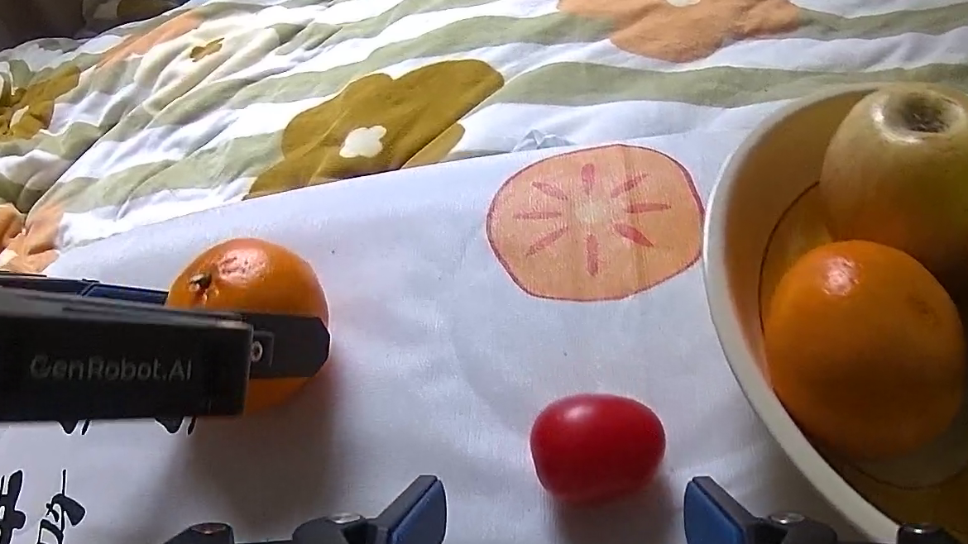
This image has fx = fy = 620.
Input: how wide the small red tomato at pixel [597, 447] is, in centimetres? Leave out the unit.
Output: 3.6
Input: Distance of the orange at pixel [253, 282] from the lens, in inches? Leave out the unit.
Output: 6.9
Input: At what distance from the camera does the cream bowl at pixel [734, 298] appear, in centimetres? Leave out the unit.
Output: 16.1
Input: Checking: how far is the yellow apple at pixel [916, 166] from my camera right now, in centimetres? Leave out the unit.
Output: 14.7
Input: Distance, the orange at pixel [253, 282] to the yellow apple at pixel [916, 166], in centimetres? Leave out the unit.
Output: 20.0
